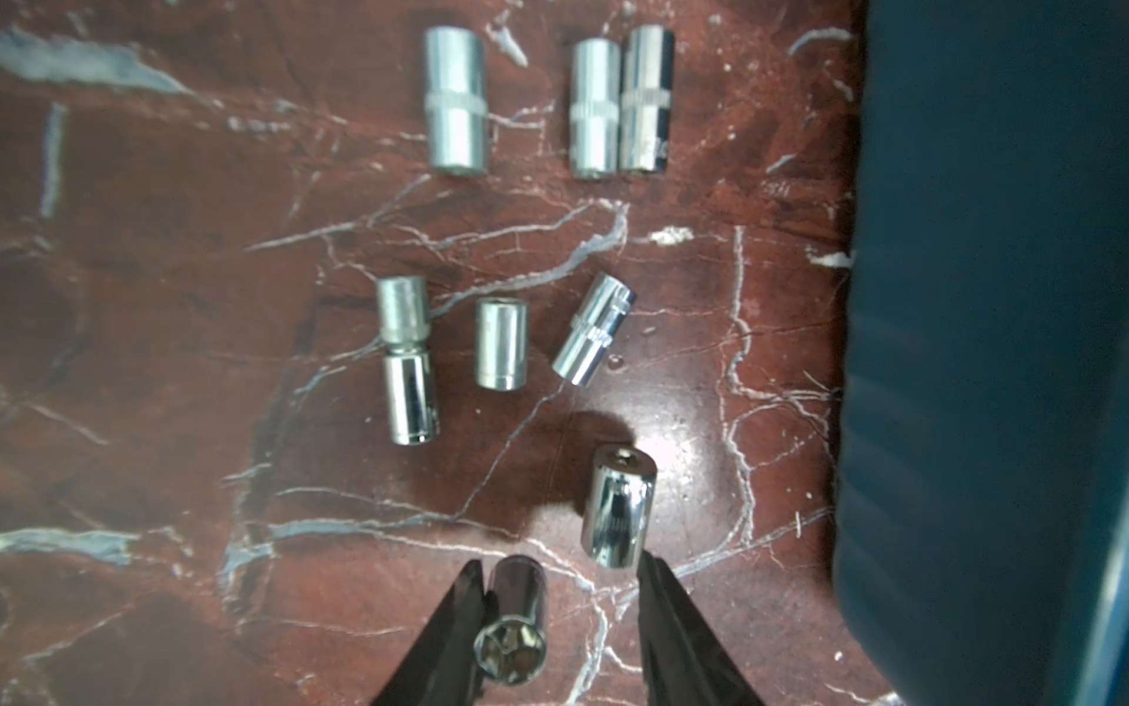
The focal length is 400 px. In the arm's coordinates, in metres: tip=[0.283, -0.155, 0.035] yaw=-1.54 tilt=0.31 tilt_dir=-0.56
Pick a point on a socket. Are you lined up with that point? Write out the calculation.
Socket: at (513, 622)
Spot straight below the gripper: (551, 519)
Gap right in the picture ~ -0.012 m
Gap up in the picture ~ -0.003 m
Picture right, in the arm's axes = (cos(yaw), sin(yaw)) = (cos(-1.54), sin(-1.54)) = (0.031, -1.000)
Picture up, in the arm's axes = (-sin(yaw), cos(yaw)) = (1.000, 0.031)
Move = gap right * picture right + gap up * picture up = -0.012 * (0.031, -1.000) + (-0.003) * (1.000, 0.031) = (-0.003, 0.012) m
New position = tip + move = (0.283, -0.155) + (-0.003, 0.012) = (0.280, -0.143) m
Length of the move = sqrt((-0.003)**2 + 0.012**2) = 0.012 m
Lined up (within 0.02 m)? 0.012 < 0.02, so yes
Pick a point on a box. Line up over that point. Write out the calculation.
Box: at (979, 368)
Spot straight below the gripper: (551, 519)
Gap right in the picture ~ 0.073 m
Gap up in the picture ~ 0.052 m
Picture right, in the arm's axes = (cos(yaw), sin(yaw)) = (cos(-1.54), sin(-1.54)) = (0.031, -1.000)
Picture up, in the arm's axes = (-sin(yaw), cos(yaw)) = (1.000, 0.031)
Move = gap right * picture right + gap up * picture up = 0.073 * (0.031, -1.000) + 0.052 * (1.000, 0.031) = (0.054, -0.071) m
New position = tip + move = (0.283, -0.155) + (0.054, -0.071) = (0.337, -0.226) m
Length of the move = sqrt(0.054**2 + (-0.071)**2) = 0.089 m
Lined up before moving (within 0.02 m)? 0.089 >= 0.02, so no
